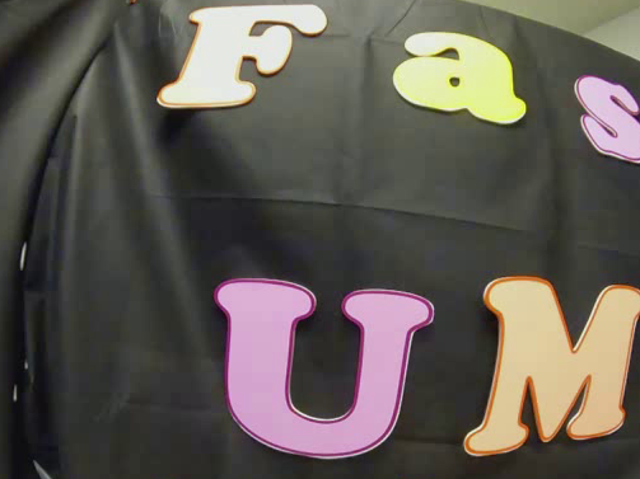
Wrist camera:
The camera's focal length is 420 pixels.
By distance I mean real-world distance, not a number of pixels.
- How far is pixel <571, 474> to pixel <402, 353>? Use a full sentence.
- distance from pixel <571, 474> to pixel <402, 353> is roughly 0.438 m
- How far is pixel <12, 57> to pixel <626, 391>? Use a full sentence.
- distance from pixel <12, 57> to pixel <626, 391> is roughly 1.231 m
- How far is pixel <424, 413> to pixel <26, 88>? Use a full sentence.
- distance from pixel <424, 413> to pixel <26, 88> is roughly 0.878 m
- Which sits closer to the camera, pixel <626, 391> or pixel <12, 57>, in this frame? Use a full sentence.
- Weighing pixel <626, 391> against pixel <12, 57> for camera distance, the nearer is pixel <12, 57>.
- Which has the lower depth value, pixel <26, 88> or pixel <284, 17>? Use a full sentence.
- Comparing pixel <26, 88> and pixel <284, 17>, the smaller distance from the camera belongs to pixel <26, 88>.
